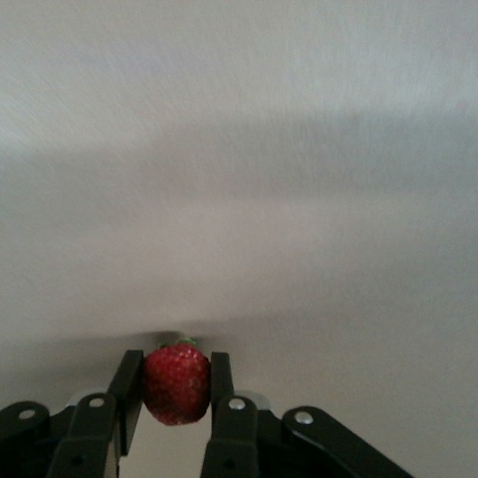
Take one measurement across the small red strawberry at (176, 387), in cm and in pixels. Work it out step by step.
Actual span ≈ 2.9 cm
Endpoints: (176, 344), (176, 424)
Span in the image = 424 - 344 = 80 px
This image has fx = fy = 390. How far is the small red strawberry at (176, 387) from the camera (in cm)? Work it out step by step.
Depth = focal length × actual span / span in the image = 390 × 2.9 / 80 = 14.1 cm
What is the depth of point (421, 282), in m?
0.167
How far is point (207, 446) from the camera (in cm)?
9.2
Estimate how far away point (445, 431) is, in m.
0.189
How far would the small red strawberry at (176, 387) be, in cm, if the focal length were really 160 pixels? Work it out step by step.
Depth = focal length × actual span / span in the image = 160 × 2.9 / 80 = 5.8 cm
